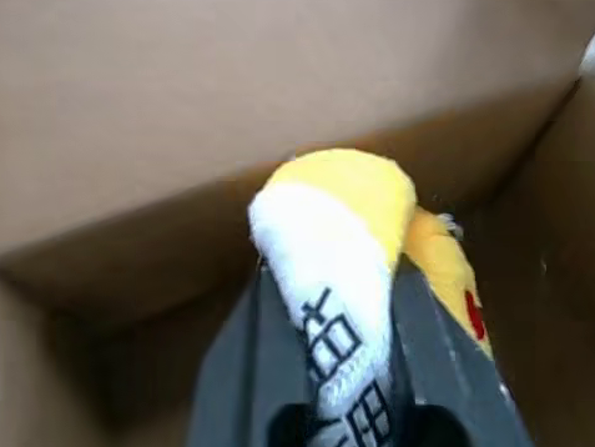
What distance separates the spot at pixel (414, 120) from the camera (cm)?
The depth is 12.5cm.
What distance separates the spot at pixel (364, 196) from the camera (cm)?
The depth is 8.1cm.
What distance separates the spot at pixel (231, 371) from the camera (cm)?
The depth is 6.4cm.
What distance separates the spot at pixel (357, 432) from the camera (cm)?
The depth is 6.3cm.
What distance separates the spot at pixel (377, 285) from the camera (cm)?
The depth is 6.7cm.
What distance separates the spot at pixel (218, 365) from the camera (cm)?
The depth is 6.5cm.
